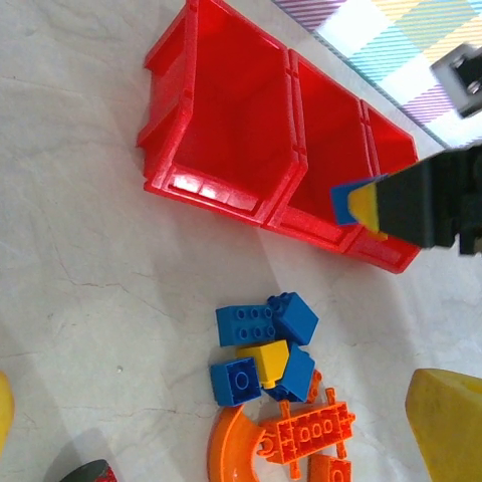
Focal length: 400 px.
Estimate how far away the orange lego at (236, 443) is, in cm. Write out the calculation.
Actual size ≈ 3.9 cm
Endpoints: (209, 443), (258, 443)
Size in pixels = 258 − 209 = 49 px
Depth = focal length × actual size ÷ size in pixels = 400 × 3.9 ÷ 49 = 31.8 cm
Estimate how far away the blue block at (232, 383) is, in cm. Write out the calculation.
Actual size ≈ 3.8 cm
Endpoints: (212, 388), (258, 377)
Size in pixels = √((258 − 212)² + (388 − 377)²) = 47 px
Depth = focal length × actual size ÷ size in pixels = 400 × 3.8 ÷ 47 = 32.3 cm
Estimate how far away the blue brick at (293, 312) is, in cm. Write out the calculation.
Actual size ≈ 4.7 cm
Endpoints: (288, 293), (302, 344)
Size in pixels = √((302 − 288)² + (344 − 293)²) = 53 px
Depth = focal length × actual size ÷ size in pixels = 400 × 4.7 ÷ 53 = 35.5 cm
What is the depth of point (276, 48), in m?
0.379
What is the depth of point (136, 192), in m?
0.328
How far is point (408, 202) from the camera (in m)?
0.256
